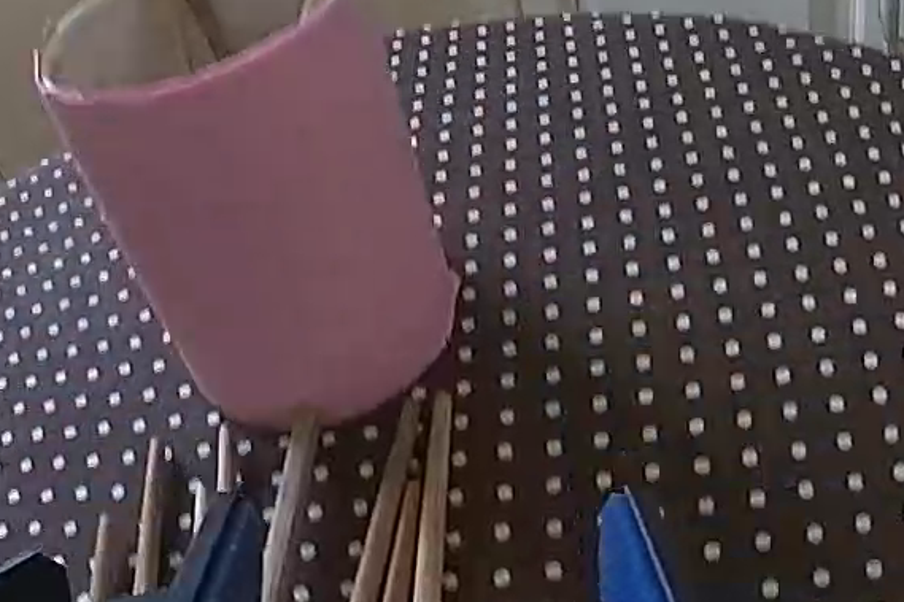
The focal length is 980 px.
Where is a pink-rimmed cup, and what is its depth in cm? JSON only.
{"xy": [261, 186], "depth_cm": 21.4}
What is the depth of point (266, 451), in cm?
26.3
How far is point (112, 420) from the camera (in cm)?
28.4
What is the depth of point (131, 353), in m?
0.305
